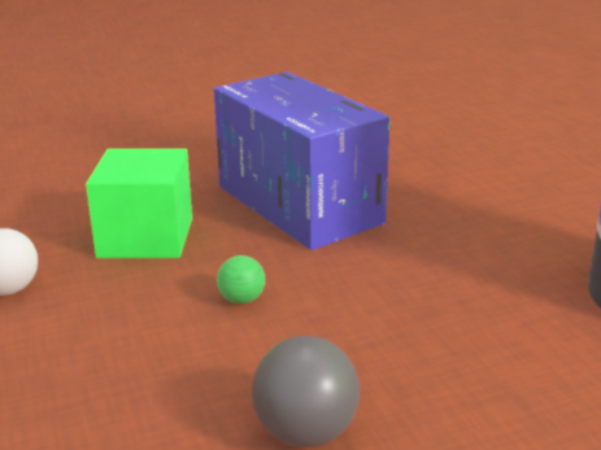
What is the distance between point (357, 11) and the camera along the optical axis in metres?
1.122

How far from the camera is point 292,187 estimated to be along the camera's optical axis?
0.535m

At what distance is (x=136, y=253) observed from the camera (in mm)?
531

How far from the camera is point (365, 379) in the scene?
424 millimetres

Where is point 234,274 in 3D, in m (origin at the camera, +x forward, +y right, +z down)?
(0.469, -0.038, 0.028)

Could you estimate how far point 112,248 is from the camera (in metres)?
0.530

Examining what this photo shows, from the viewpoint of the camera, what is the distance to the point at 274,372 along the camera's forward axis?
0.361 m

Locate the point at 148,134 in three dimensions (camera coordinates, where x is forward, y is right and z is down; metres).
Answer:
(0.724, -0.135, -0.081)

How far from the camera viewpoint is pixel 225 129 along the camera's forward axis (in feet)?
1.939

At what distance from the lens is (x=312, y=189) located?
51.9cm

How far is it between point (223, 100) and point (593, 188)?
11.29 inches

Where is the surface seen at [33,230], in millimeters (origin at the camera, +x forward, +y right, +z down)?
(569, -186, 3)

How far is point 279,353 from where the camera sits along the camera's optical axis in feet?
1.203
